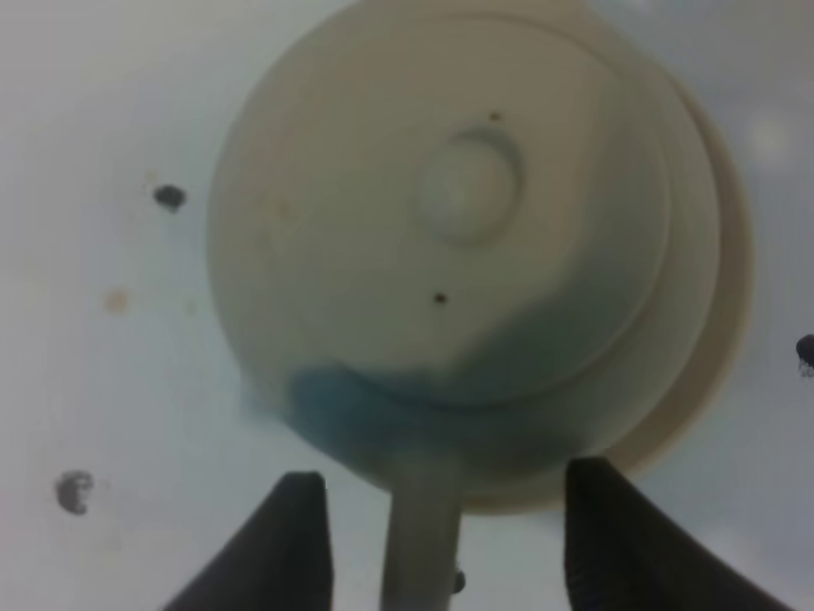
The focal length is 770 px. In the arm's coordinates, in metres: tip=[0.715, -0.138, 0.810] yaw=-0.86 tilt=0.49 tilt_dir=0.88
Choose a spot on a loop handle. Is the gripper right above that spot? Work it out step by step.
Loop handle: pixel (424, 527)
Going straight down, the gripper lands at: (426, 500)
Error right in the picture ≈ 0.000 m
Error up in the picture ≈ -0.003 m
Picture right, in the arm's axes = (cos(yaw), sin(yaw)) = (cos(-0.86), sin(-0.86)) = (0.652, -0.758)
Picture up, in the arm's axes = (-sin(yaw), cos(yaw)) = (0.758, 0.652)
Move = error right × picture right + error up × picture up = 0.000 × (0.652, -0.758) + (-0.003) × (0.758, 0.652) = (-0.002, -0.002) m
Goal = tip + move = (0.715, -0.138) + (-0.002, -0.002) = (0.713, -0.140) m
Length of the move = √((-0.002)² + (-0.002)²) = 0.003 m
Lined up (within 0.02 m)? 0.003 < 0.02, so yes
